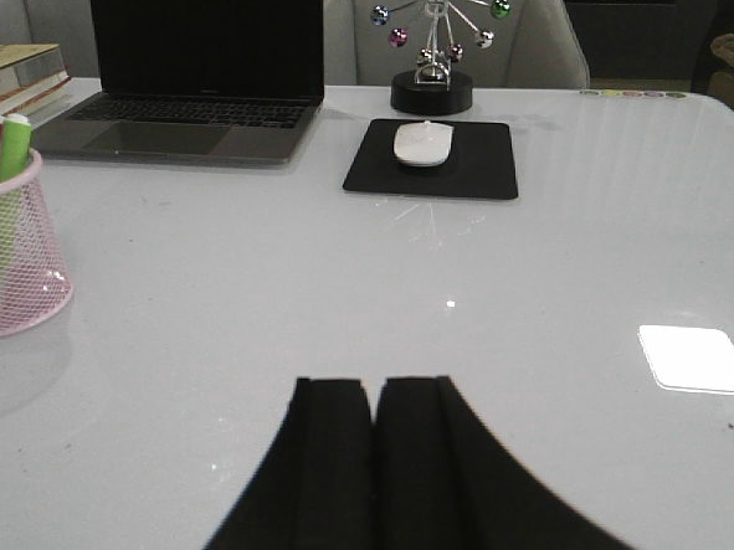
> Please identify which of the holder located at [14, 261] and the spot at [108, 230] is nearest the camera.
holder located at [14, 261]
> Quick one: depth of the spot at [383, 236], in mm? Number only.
501
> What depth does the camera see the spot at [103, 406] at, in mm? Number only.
343
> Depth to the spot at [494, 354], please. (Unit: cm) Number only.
37.8
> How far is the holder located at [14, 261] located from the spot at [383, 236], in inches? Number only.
10.3
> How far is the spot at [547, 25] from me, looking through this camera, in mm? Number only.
898
